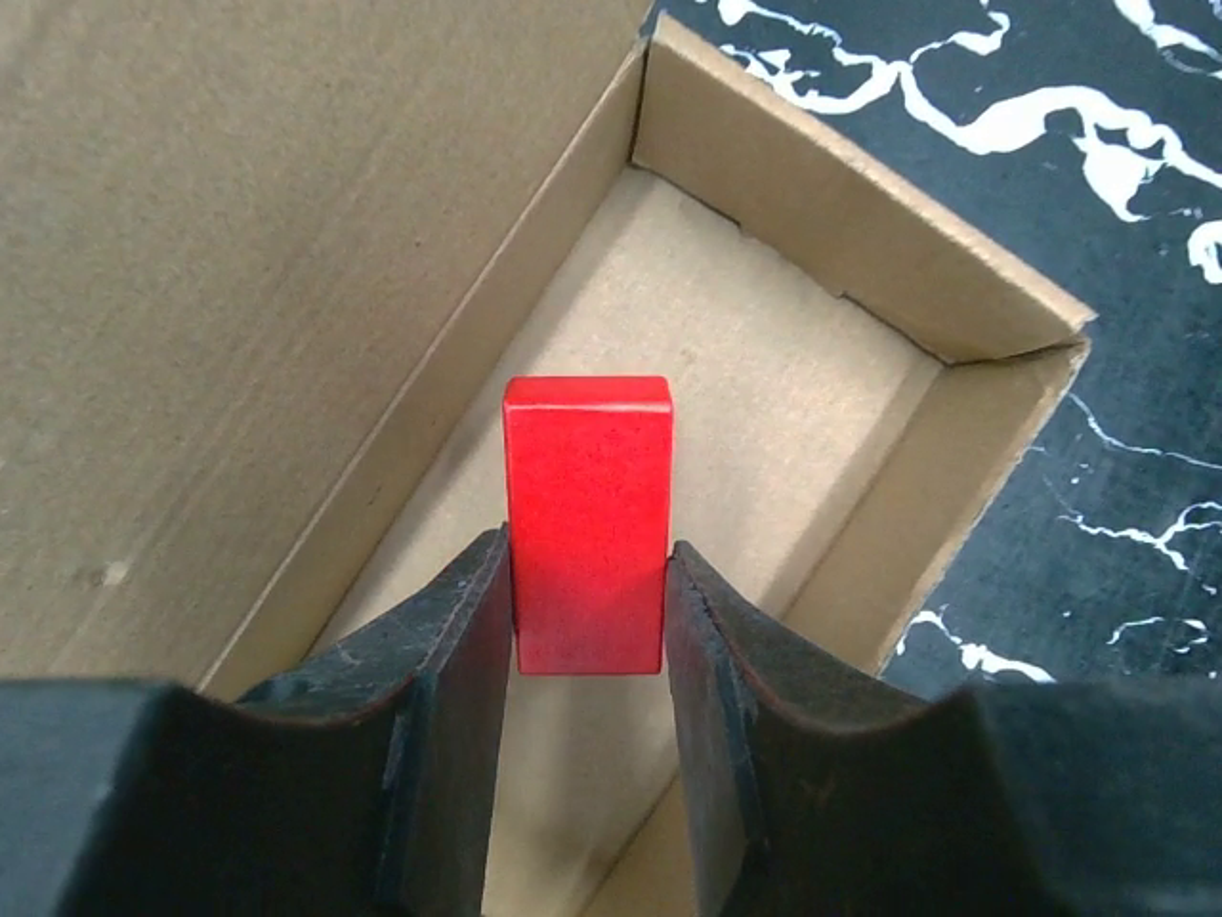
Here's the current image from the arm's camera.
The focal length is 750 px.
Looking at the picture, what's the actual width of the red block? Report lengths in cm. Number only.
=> 2.7
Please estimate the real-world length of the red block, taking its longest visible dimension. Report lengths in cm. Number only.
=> 5.7
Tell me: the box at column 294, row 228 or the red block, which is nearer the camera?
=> box
